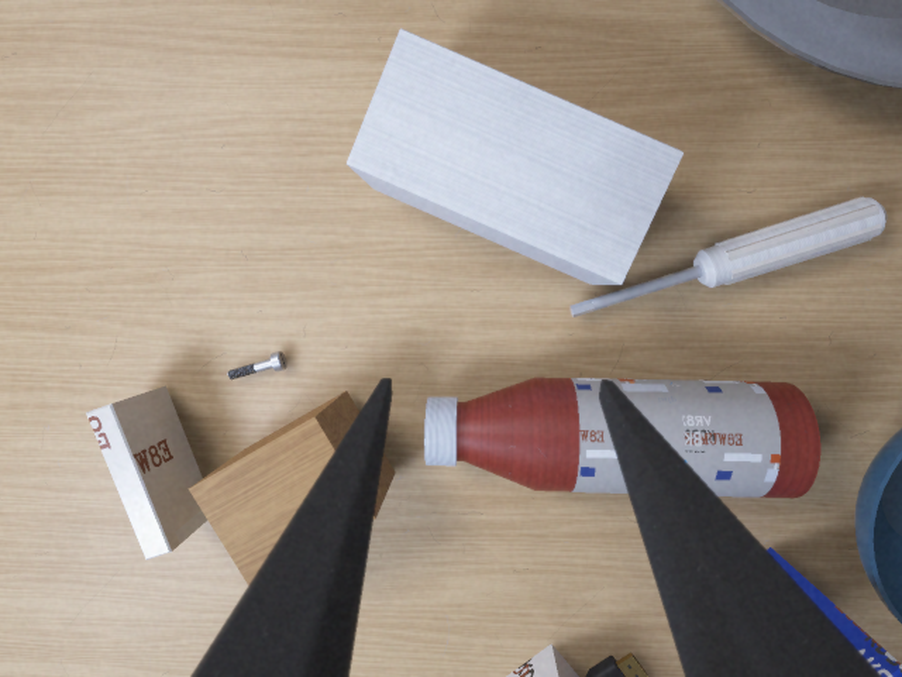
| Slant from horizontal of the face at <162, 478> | 90° |
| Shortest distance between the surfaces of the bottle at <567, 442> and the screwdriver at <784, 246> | 28 mm |
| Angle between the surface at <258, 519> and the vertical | 90° |
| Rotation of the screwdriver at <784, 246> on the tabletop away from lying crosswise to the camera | 18° |
